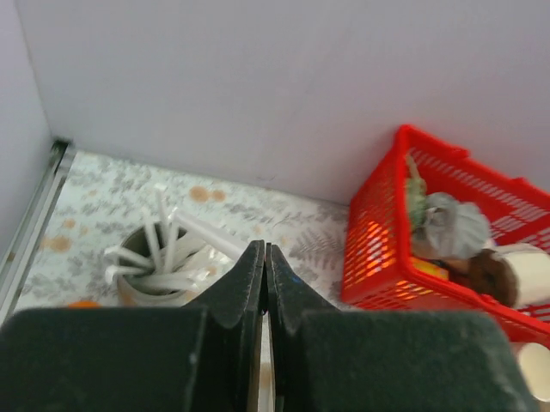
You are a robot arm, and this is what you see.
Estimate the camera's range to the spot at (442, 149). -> Approx. 64.7 centimeters.
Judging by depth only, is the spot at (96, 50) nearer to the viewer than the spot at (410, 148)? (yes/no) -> Yes.
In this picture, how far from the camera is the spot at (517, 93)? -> Approx. 56.2 centimeters.
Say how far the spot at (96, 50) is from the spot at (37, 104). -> Approx. 15.5 centimeters.
